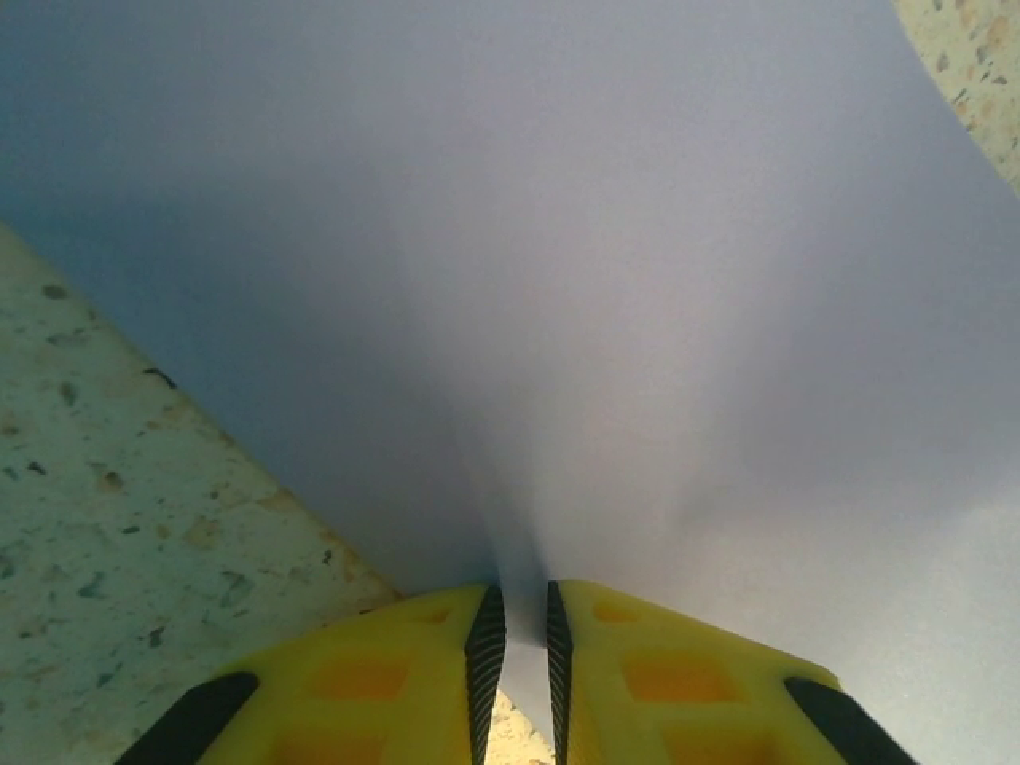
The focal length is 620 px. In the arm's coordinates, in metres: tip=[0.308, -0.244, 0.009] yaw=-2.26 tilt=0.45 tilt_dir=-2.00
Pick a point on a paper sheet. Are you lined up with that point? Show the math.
Paper sheet: at (628, 295)
Where the gripper would land: (517, 608)
Error right in the image: about 0.016 m
Error up in the image: about 0.047 m
Image right, in the arm's axes = (cos(yaw), sin(yaw)) = (cos(-2.26), sin(-2.26)) = (-0.636, -0.772)
Image up, in the arm's axes = (-sin(yaw), cos(yaw)) = (0.772, -0.636)
Move = error right * image right + error up * image up = 0.016 * (-0.636, -0.772) + 0.047 * (0.772, -0.636) = (0.026, -0.042) m
Target = tip + move = (0.308, -0.244) + (0.026, -0.042) = (0.334, -0.286) m
Length of the move = sqrt(0.026^2 + (-0.042)^2) = 0.049 m
Lined up (within 0.02 m)? 0.049 >= 0.02, so no
